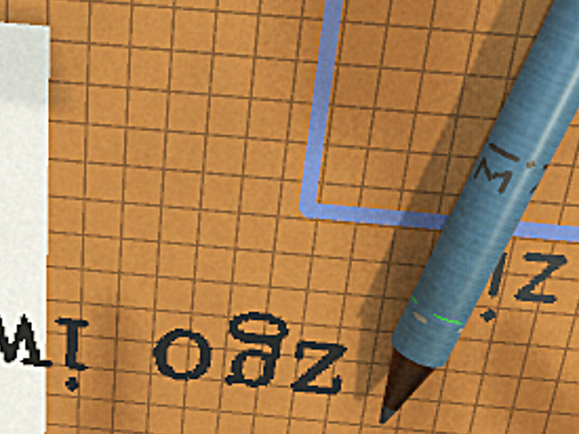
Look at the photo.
- Give me the direct distance from the surface at (106, 70) to the marker located at (527, 135).
- Best guess: 85 mm.
- Give me the direct distance from the surface at (485, 45) to the surface at (169, 108).
- Best guess: 65 mm.
- Give me the direct distance from the surface at (550, 57) to the surface at (382, 348).
- Best guess: 75 mm.
- What's the camera's distance to the marker located at (527, 135)?
- Depth: 200 mm.
- Please tell me the depth of the surface at (169, 108) as seen from the camera.
- 209 mm, roughly.
- From the camera's point of view, which is nearer: the surface at (550, 57) or the surface at (382, 348)?
- The surface at (550, 57) is nearer.
- Camera distance of the surface at (234, 401)?
- 235 mm, roughly.
